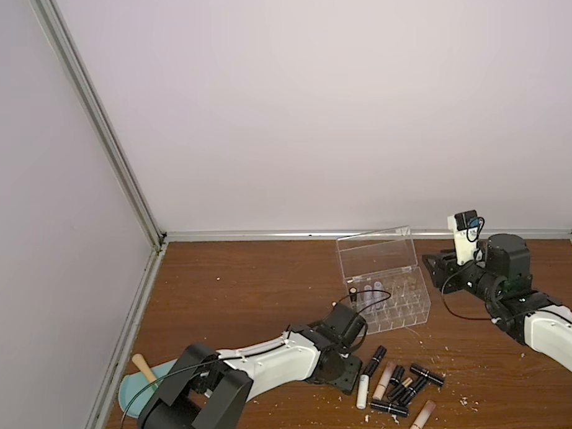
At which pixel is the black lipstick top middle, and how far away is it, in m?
(380, 352), 0.987 m
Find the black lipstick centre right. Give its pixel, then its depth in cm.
(404, 400), 91.7 cm
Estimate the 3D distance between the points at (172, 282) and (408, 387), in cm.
65.1
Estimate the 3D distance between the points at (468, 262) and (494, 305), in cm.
11.9
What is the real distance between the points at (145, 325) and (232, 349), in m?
0.621
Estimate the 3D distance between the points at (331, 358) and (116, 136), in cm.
75.6
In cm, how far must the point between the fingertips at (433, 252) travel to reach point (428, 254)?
3.6
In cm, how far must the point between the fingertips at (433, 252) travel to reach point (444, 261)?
10.5
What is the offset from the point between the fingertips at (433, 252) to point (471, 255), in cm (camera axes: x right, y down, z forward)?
4.8, 0.9, -9.7
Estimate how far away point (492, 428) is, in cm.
89.9
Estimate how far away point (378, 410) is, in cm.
91.4
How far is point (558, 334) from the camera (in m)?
0.598
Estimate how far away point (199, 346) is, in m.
0.541
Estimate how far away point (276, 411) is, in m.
0.919
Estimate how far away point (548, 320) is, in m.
0.621
